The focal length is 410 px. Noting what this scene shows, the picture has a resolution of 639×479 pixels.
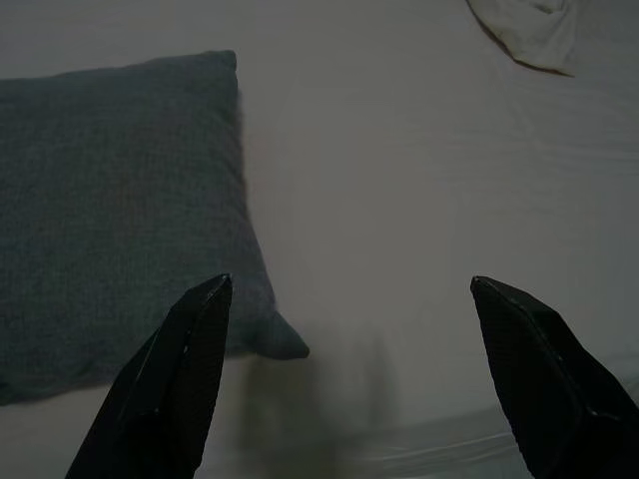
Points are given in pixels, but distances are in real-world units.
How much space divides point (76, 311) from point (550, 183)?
15.75 inches

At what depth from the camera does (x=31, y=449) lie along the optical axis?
0.25m

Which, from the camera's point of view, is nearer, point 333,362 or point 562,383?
point 562,383

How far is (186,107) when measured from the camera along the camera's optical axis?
295 millimetres

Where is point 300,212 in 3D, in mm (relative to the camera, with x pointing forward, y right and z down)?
(348, -17, -19)

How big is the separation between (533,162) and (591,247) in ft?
0.34

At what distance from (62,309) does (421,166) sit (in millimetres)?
311

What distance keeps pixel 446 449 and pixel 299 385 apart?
10.2 centimetres

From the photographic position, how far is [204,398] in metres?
0.09

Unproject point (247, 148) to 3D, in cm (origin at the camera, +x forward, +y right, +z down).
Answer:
(38.6, -6.9, -8.2)

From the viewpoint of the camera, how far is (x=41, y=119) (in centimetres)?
26.7

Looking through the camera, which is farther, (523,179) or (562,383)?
(523,179)

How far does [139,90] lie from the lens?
294mm

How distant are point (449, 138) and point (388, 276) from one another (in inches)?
7.16

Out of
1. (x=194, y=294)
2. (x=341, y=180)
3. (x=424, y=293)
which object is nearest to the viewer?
(x=194, y=294)

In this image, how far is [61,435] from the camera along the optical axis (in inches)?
9.93

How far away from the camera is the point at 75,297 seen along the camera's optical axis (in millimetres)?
211

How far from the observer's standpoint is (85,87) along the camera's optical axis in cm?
28.9

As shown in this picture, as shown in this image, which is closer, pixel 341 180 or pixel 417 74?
pixel 341 180

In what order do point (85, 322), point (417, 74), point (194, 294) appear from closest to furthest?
point (194, 294), point (85, 322), point (417, 74)

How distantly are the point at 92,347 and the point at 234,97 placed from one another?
23.0 cm

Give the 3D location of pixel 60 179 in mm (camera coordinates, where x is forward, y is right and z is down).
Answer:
(243, -155, -33)

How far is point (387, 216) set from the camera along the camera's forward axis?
352 millimetres
